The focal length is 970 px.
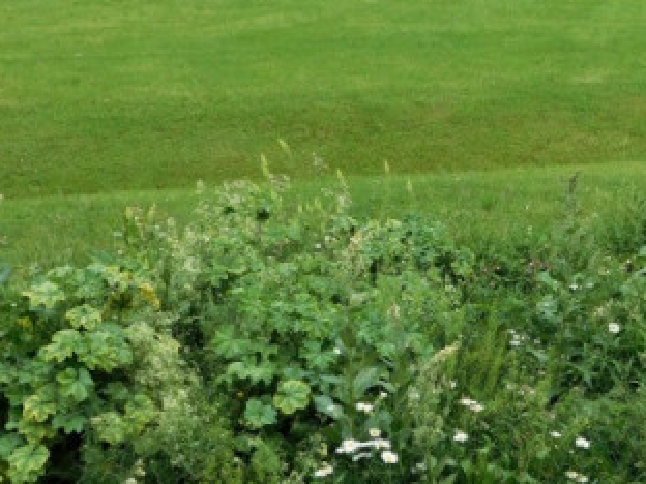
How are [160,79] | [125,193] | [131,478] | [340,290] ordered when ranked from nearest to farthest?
[131,478] → [340,290] → [125,193] → [160,79]

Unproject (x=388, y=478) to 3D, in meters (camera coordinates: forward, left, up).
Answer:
(3.84, -0.26, -0.95)

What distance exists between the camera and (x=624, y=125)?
13.5m

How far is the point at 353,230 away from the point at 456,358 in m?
1.61

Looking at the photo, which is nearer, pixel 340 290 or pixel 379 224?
pixel 340 290

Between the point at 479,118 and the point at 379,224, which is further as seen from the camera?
the point at 479,118

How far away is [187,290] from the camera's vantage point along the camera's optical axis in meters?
5.02

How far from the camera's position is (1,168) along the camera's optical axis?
1224cm

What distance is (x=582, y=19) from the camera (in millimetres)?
22428

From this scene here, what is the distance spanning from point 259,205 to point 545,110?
8.77m

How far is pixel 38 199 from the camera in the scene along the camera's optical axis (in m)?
10.7

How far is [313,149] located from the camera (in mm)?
12814

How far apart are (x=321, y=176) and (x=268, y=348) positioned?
22.2 ft

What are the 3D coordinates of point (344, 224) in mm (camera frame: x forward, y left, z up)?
(5911, -141, 106)

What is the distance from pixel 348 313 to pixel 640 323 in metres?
1.82

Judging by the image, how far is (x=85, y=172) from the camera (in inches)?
477

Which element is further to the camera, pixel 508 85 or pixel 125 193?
pixel 508 85

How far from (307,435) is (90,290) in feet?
4.09

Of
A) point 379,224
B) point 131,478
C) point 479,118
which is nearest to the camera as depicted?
point 131,478

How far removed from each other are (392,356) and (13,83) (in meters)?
14.0

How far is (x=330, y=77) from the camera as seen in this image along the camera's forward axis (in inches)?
655

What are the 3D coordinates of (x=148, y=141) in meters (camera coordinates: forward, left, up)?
(13.26, 2.29, 1.33)

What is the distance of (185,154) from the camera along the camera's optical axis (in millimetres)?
12685
